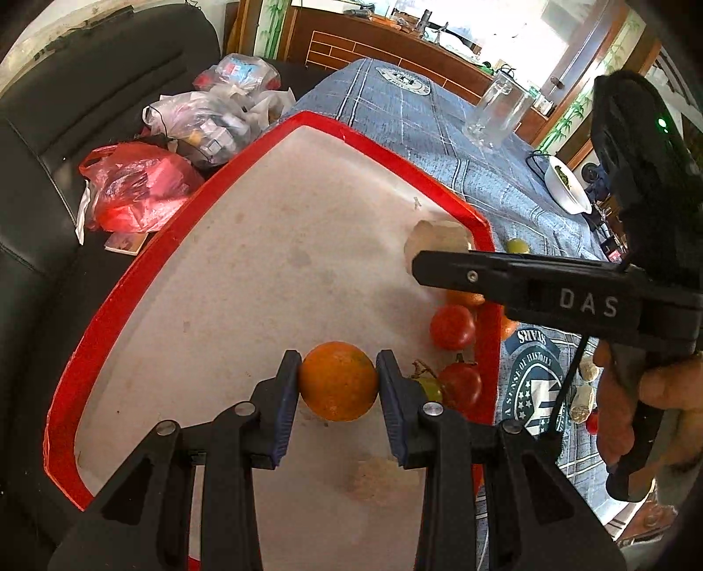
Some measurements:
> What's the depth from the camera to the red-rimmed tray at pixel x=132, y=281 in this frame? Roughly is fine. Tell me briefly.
Its depth is about 10cm.
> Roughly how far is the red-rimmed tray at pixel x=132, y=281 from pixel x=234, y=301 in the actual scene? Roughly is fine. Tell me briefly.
~6cm
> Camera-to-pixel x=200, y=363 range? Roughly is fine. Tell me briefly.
Roughly 12cm.
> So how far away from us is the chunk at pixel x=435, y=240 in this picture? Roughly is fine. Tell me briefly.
14cm.
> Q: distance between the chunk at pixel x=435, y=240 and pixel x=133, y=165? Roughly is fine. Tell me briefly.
About 56cm.
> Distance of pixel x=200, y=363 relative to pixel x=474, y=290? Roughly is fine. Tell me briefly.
Somewhere around 13cm.
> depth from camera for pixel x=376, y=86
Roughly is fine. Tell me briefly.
That's 37cm.
